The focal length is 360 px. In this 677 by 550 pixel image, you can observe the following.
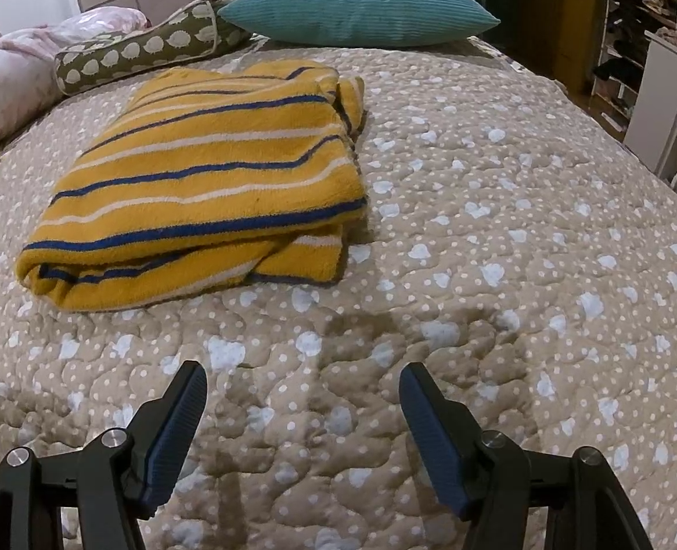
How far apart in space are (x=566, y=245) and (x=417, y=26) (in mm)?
430

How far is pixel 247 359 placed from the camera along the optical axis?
0.154 metres

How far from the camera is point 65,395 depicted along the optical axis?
13.4cm

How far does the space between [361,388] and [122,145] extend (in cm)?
19.9

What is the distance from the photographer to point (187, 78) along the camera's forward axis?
313mm

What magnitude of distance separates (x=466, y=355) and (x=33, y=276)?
0.241 metres

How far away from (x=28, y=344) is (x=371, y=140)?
29.2 centimetres

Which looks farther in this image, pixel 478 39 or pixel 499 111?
pixel 478 39

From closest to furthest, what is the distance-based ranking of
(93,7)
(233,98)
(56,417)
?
(56,417), (233,98), (93,7)

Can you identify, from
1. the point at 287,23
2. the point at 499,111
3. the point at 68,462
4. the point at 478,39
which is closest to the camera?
the point at 68,462

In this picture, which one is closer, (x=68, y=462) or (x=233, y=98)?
(x=68, y=462)

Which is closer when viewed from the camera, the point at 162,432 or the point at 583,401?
the point at 162,432

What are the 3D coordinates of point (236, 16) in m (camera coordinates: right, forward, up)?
(-0.146, 0.427, 0.399)

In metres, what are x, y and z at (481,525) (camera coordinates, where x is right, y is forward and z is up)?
(0.028, 0.051, -0.047)

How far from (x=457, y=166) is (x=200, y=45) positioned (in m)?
0.509

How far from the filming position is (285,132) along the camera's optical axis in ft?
0.608

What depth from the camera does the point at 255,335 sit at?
161 millimetres

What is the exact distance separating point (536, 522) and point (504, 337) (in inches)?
3.51

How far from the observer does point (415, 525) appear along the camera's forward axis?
0.353 feet

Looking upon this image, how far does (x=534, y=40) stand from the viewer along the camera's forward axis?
6.909 feet

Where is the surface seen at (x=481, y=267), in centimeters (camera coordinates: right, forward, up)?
(7.8, 18.5, 0.4)

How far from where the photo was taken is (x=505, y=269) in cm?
18.3

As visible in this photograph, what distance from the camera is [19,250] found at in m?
0.217
